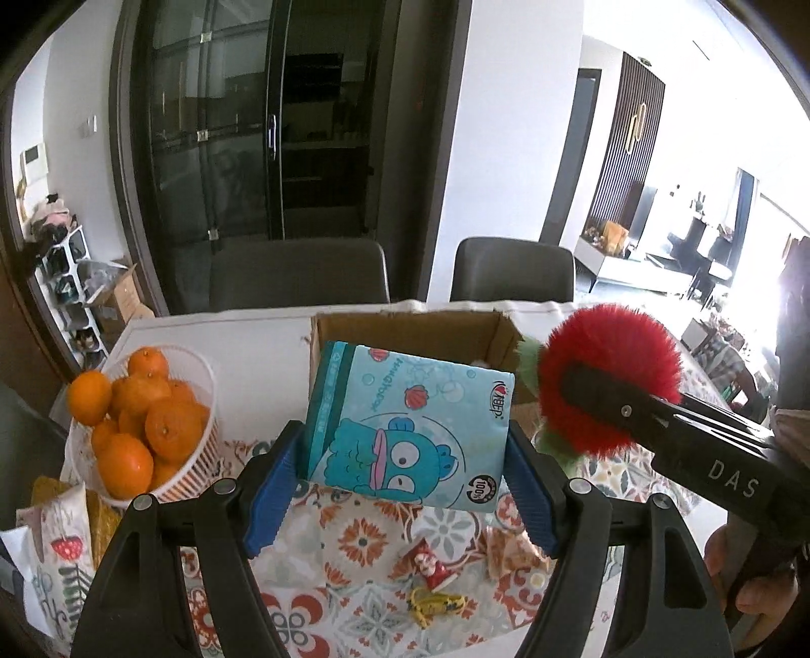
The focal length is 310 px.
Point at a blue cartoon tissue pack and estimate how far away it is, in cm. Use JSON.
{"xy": [403, 428], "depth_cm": 9.8}
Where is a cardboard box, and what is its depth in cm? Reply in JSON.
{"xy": [456, 336], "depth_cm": 38.3}
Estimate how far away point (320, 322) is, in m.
0.33
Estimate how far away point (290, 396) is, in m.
0.43
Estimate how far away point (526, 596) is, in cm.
24.2
